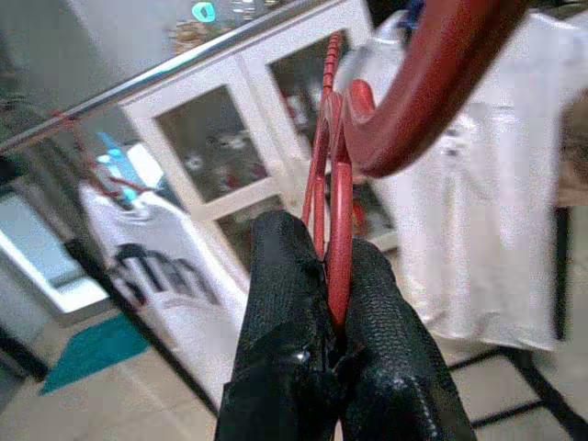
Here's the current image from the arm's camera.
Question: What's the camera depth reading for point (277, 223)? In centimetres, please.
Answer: 8.3 centimeters

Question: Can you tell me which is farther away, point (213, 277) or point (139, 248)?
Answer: point (139, 248)

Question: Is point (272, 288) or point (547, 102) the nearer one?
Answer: point (272, 288)

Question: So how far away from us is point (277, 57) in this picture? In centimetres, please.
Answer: 97.6 centimeters

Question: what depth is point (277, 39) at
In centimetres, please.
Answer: 95.4 centimeters

